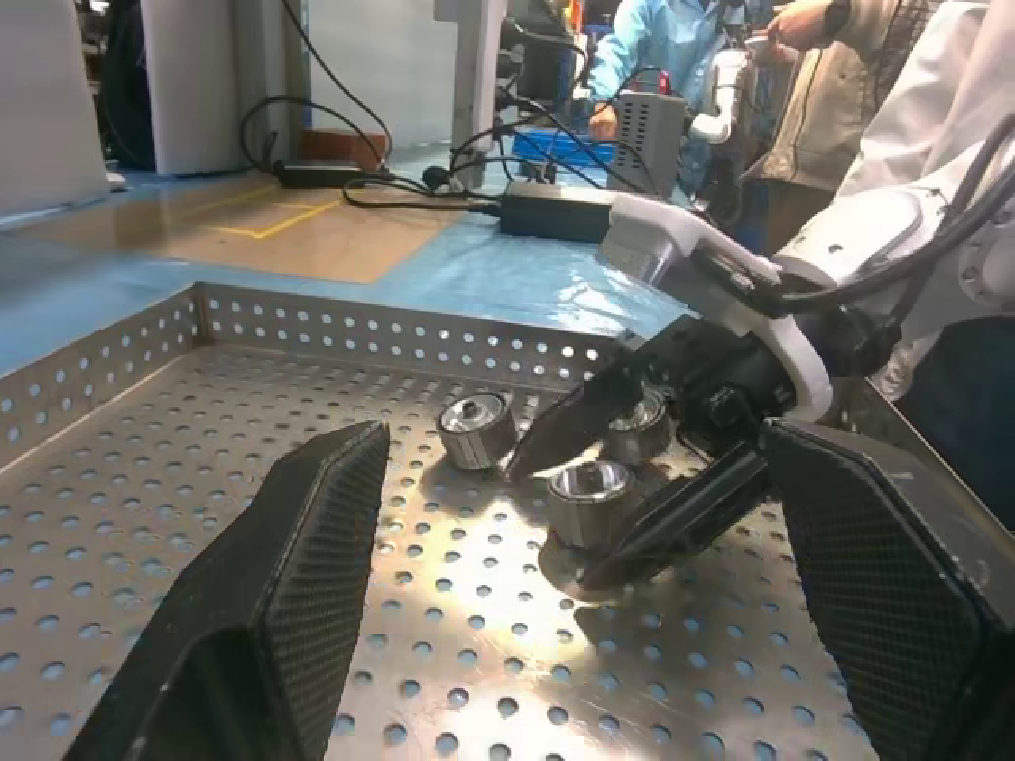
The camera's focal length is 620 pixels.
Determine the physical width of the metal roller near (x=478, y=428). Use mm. Probably around 34 millimetres.
